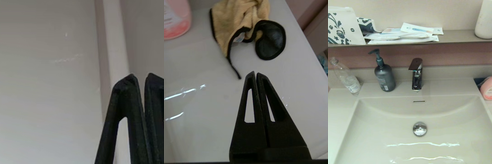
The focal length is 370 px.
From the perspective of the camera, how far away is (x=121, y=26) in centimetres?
31.3

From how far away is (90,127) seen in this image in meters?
0.315

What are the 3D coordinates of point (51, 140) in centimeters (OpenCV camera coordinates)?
(-2.5, 5.0, 30.6)

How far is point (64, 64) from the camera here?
36.0 centimetres

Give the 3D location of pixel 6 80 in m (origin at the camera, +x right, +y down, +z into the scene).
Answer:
(-0.070, -0.001, 0.347)

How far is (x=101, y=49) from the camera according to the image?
13.32 inches

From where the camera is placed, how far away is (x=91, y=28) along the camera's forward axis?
15.53 inches

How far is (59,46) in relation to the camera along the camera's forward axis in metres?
0.377

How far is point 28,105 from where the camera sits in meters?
0.329

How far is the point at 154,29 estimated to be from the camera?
426 mm

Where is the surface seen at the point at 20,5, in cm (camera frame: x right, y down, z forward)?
(-6.7, -8.4, 41.4)

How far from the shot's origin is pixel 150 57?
39.8 cm
